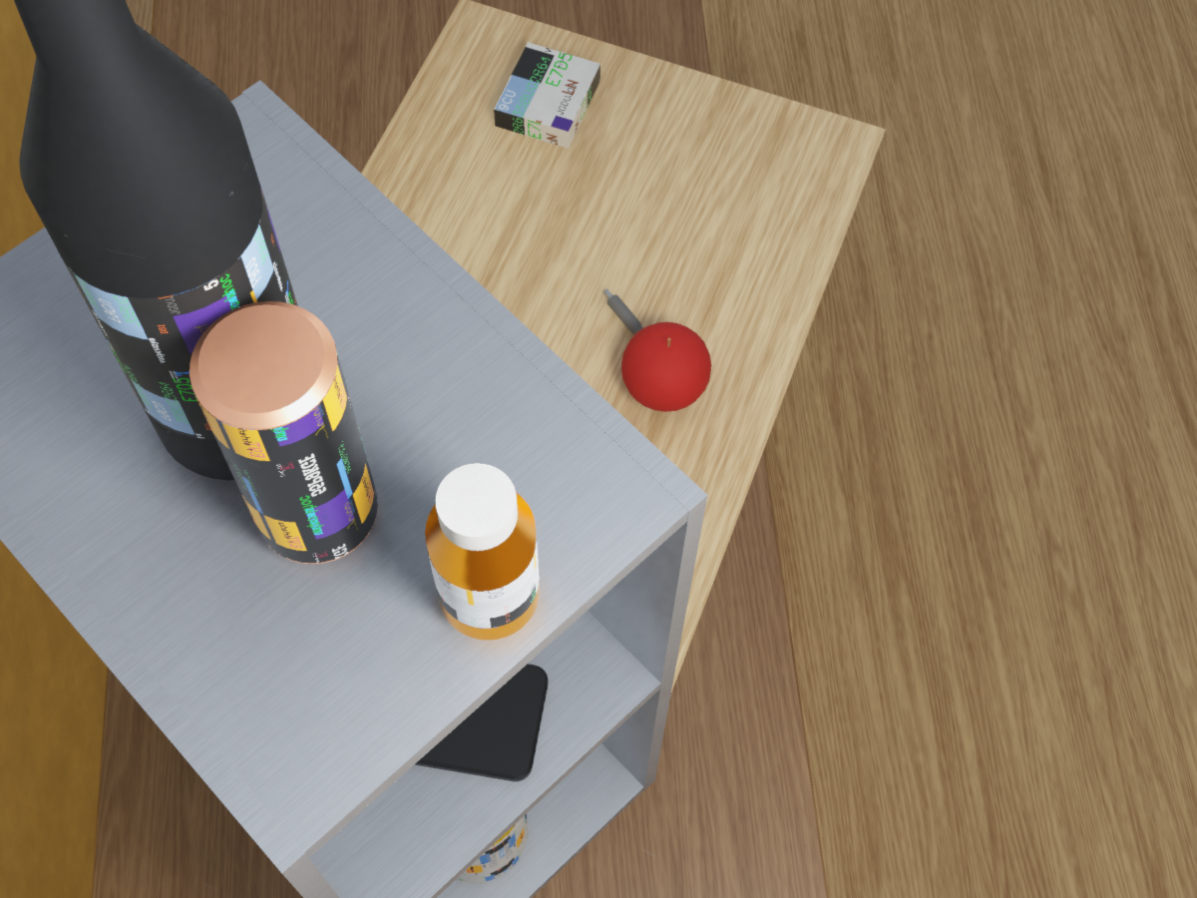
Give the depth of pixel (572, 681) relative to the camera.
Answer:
Around 0.88 m.
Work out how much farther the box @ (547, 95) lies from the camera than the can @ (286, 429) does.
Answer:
Approximately 0.83 m.
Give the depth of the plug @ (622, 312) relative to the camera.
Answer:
About 1.29 m.
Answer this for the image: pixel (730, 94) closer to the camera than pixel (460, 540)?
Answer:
no
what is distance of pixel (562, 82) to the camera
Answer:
It's 1.38 m away.
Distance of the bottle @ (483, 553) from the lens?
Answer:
Close to 0.57 m.
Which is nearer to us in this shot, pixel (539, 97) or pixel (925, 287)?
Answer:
The closer one is pixel (539, 97).
